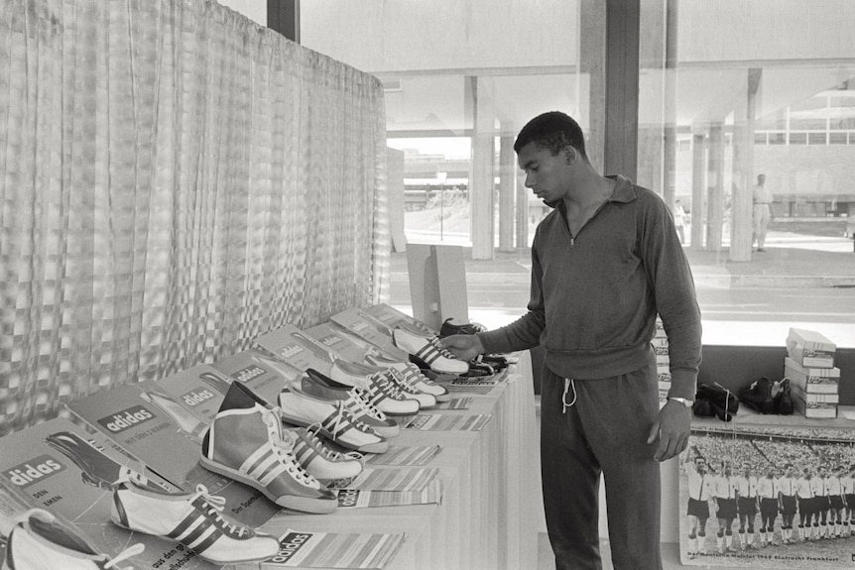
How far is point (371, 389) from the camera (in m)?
2.123
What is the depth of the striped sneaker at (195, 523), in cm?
116.4
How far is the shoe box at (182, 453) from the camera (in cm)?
152.1
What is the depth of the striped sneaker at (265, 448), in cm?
145.0
